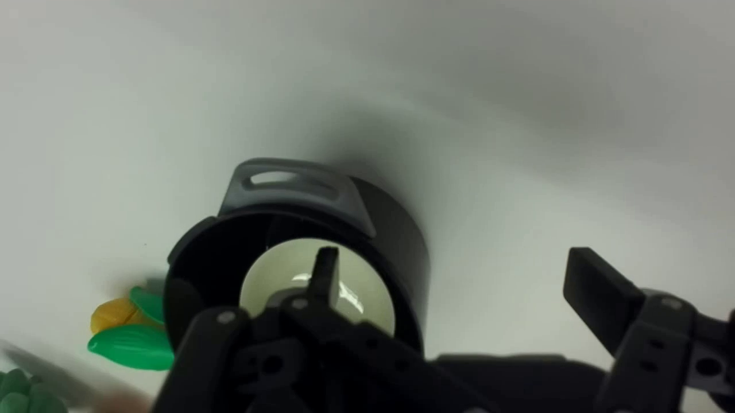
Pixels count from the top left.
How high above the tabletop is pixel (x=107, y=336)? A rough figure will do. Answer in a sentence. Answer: It's 38 mm up.
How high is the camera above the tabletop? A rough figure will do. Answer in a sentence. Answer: The camera is at 213 mm.
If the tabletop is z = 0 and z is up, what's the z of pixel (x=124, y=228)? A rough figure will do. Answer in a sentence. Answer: It's 0 mm up.
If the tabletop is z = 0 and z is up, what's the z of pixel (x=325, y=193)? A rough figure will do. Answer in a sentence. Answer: Its height is 68 mm.
